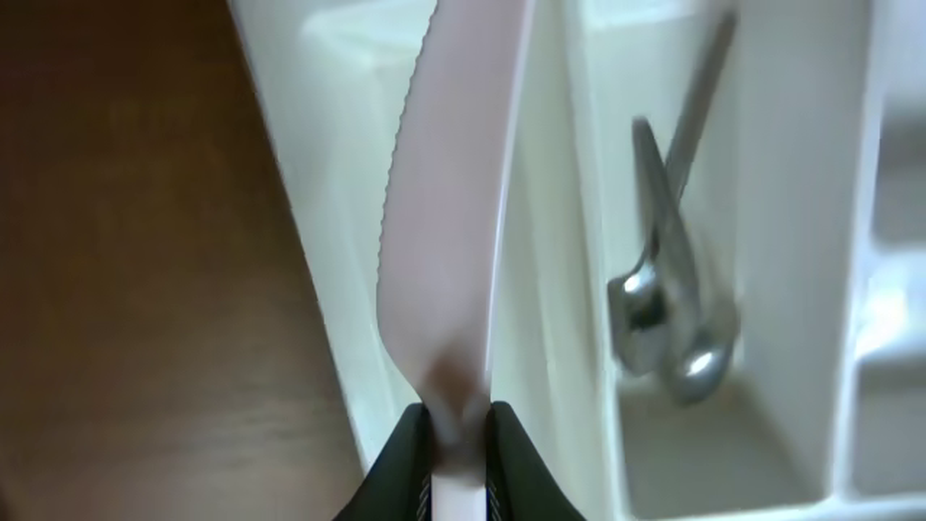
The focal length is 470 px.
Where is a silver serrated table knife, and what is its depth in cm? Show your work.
Position in the image: (440, 217)
Edge pixels: (381, 250), (496, 261)
Apparent size = sqrt((496 - 381)**2 + (261 - 250)**2) = 116 px
Real size ~ 2.0 cm
Depth = focal length * real size / apparent size = 470 * 2.0 / 116 = 8.1 cm
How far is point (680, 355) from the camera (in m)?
0.207
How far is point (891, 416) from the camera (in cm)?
20.2
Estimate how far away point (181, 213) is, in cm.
20.2
